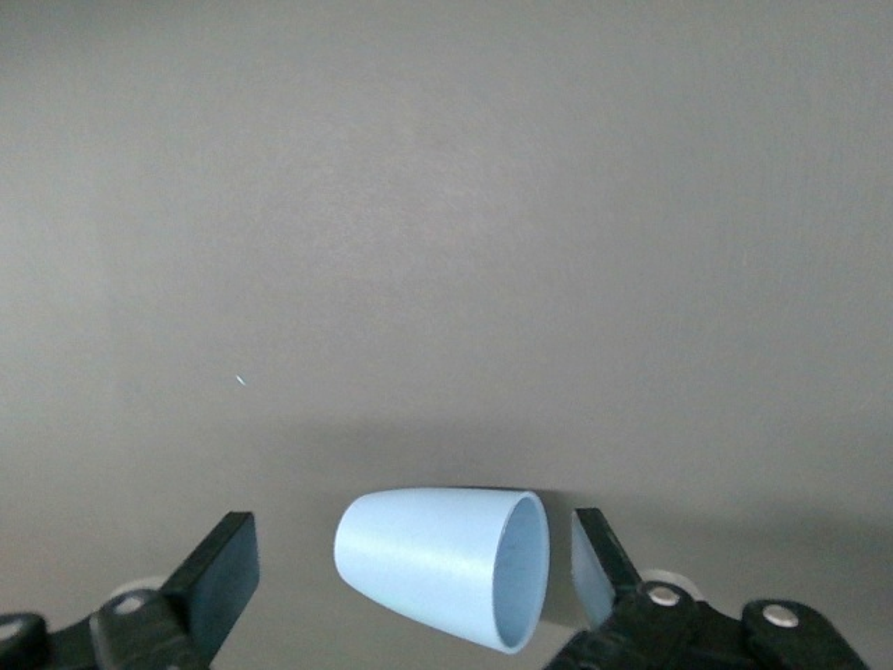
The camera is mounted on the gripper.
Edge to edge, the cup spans 0.070 m.
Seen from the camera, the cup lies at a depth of 0.260 m.
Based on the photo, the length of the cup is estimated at 0.117 m.
